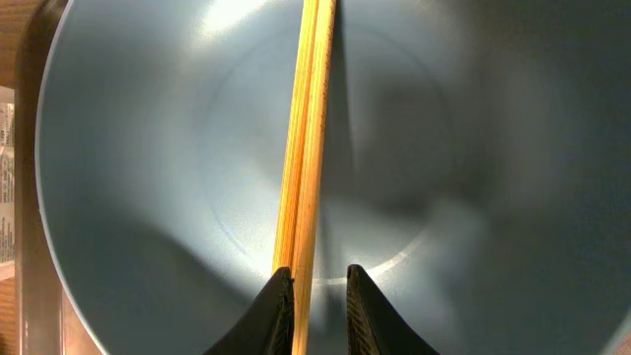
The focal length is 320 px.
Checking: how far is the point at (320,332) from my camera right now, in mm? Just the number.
138

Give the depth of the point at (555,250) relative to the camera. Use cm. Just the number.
9.6

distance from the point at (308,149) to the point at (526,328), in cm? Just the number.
8.6

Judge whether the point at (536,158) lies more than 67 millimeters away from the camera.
Yes.

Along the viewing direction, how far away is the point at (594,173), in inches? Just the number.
3.6

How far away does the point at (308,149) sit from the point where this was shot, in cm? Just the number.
11.0

